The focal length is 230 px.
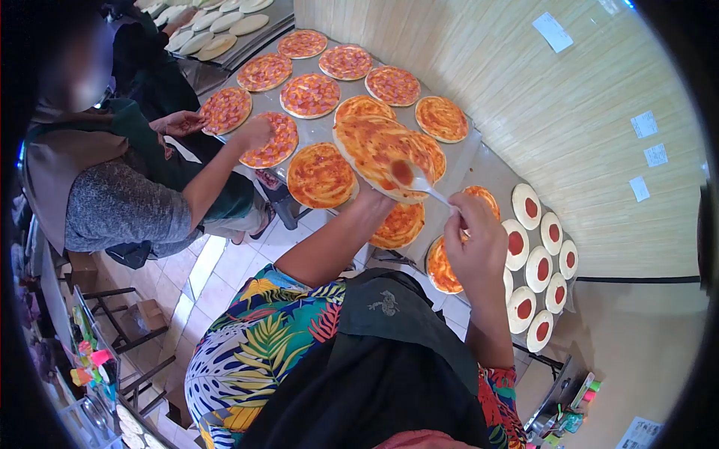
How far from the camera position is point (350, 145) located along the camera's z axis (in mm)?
304

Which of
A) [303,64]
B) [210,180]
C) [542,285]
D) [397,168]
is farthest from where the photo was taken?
[542,285]

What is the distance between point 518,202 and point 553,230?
28.0cm

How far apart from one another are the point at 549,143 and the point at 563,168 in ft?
0.45

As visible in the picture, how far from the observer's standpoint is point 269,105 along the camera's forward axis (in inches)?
24.87

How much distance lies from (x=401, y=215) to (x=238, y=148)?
461 millimetres

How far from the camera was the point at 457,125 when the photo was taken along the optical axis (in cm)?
70.2

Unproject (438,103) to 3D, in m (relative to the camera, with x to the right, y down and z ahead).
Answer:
(0.270, -0.485, 0.708)

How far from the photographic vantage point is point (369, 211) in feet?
1.12

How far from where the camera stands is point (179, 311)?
45.04 inches

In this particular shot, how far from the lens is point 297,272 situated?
13.33 inches

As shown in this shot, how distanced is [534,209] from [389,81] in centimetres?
79.9

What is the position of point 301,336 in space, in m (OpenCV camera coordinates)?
(-0.059, 0.094, 0.196)

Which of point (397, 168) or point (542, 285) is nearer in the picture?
point (397, 168)

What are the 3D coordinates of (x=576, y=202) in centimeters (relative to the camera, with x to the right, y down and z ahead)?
(97.9, -15.7, 71.3)

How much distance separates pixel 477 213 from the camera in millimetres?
222

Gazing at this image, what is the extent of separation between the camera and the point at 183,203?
329 millimetres

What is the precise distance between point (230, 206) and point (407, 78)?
2.556 feet

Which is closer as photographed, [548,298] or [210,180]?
[210,180]

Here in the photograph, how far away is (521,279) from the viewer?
2.502ft

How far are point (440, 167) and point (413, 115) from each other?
216 millimetres

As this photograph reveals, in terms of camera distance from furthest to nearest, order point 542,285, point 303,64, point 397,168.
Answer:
point 542,285, point 303,64, point 397,168
